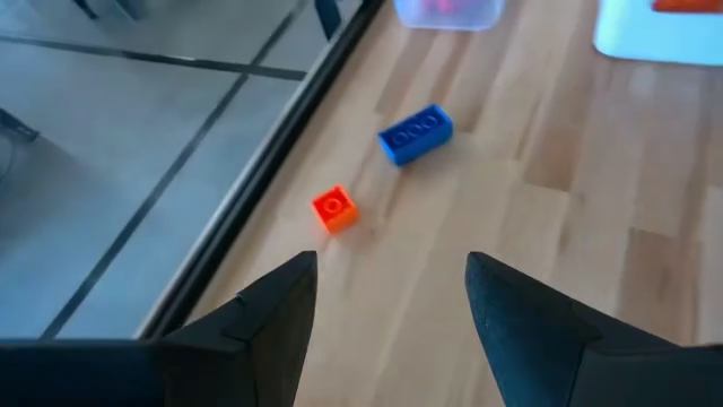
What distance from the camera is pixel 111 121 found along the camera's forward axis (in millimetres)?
2162

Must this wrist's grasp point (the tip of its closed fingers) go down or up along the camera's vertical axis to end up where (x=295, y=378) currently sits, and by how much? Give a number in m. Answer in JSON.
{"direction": "down", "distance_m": 0.021}

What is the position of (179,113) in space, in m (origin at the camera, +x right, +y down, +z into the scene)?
(-1.024, -0.516, 2.015)

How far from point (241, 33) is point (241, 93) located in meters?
0.61

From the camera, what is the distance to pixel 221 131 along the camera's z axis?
71.81 inches

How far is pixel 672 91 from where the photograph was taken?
318 millimetres

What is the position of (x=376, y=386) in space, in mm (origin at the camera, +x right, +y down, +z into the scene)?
(9, 129, 262)

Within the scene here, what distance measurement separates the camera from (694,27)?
300mm

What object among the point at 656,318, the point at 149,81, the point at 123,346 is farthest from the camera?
the point at 149,81

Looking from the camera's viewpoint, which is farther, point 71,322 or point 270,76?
point 270,76

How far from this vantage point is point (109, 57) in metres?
2.61

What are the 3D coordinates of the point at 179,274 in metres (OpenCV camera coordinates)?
(-0.173, 0.063, 0.340)

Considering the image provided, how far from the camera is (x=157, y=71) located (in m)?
2.32

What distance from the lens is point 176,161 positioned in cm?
180.6

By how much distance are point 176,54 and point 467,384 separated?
2722 millimetres

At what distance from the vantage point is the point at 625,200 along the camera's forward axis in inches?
11.00

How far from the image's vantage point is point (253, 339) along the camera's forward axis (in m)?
0.06

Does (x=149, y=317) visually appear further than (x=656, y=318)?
Yes

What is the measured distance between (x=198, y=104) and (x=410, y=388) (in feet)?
6.92

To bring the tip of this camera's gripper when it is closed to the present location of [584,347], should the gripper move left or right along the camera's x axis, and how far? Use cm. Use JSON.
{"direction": "right", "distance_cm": 2.5}

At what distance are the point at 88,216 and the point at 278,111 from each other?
3.471 feet

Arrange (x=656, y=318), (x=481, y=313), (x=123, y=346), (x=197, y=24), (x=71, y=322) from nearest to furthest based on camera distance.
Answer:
(x=123, y=346) < (x=481, y=313) < (x=656, y=318) < (x=71, y=322) < (x=197, y=24)

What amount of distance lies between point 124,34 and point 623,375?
3.52m

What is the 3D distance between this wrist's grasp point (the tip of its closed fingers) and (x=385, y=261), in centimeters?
20.0

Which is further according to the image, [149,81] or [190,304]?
[149,81]

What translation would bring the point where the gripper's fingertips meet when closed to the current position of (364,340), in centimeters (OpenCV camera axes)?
(-1.0, 8.3, 17.0)

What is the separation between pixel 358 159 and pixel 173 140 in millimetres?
1841
